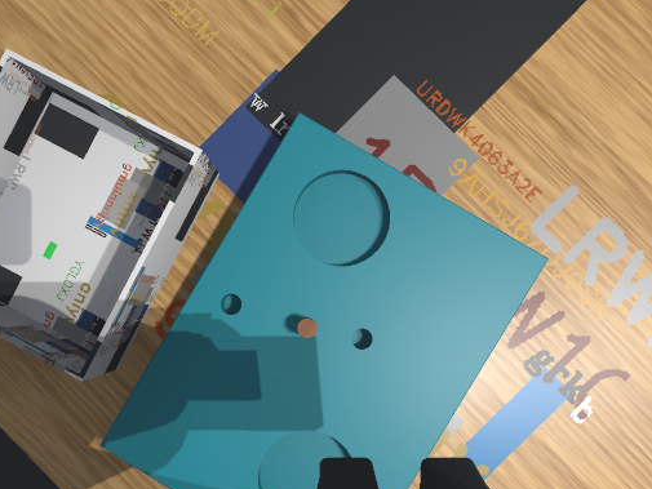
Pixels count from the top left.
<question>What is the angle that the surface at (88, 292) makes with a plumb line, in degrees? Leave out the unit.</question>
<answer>90</answer>
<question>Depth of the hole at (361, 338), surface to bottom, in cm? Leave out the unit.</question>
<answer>1</answer>
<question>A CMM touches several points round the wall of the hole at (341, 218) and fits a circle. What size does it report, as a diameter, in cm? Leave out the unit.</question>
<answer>4</answer>
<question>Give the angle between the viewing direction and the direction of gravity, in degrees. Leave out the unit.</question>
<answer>5</answer>
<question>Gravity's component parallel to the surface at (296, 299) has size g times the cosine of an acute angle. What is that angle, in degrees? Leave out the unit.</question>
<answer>90</answer>
